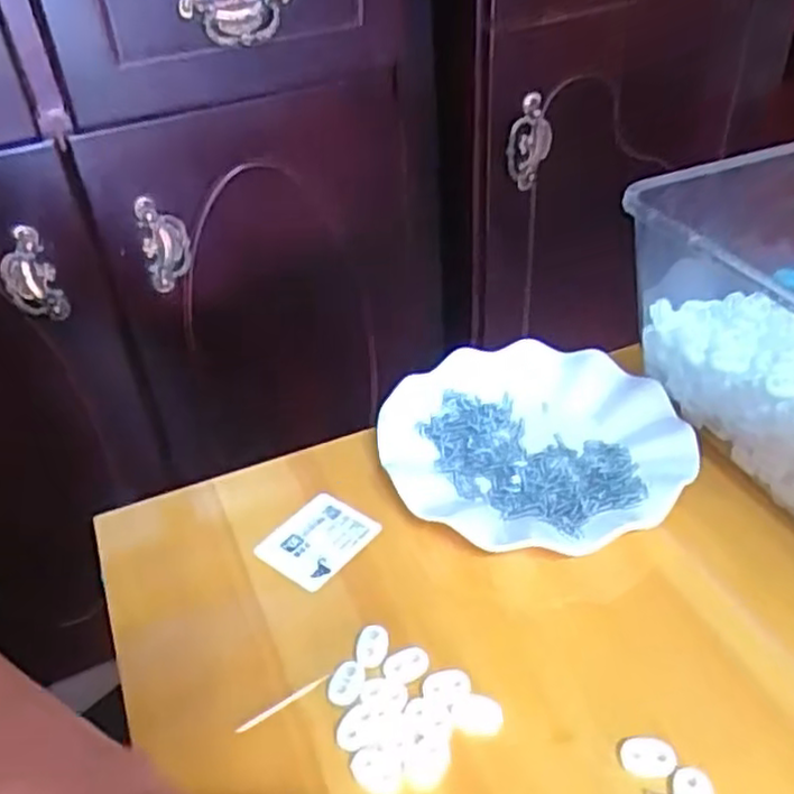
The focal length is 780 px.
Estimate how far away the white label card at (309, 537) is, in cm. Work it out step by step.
Endpoints: (280, 574), (352, 507)
Physical span ≈ 5.7 cm
Apparent span = √((352 − 280)² + (574 − 507)²) = 98 px
Depth = focal length × physical span ÷ apparent span = 780 × 5.7 ÷ 98 = 45.4 cm
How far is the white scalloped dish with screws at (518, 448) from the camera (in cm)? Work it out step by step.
Endpoints: (376, 440), (699, 456)
Physical span ≈ 20.2 cm
Apparent span = √((699 − 376)² + (456 − 440)²) = 323 px
Depth = focal length × physical span ÷ apparent span = 780 × 20.2 ÷ 323 = 48.8 cm
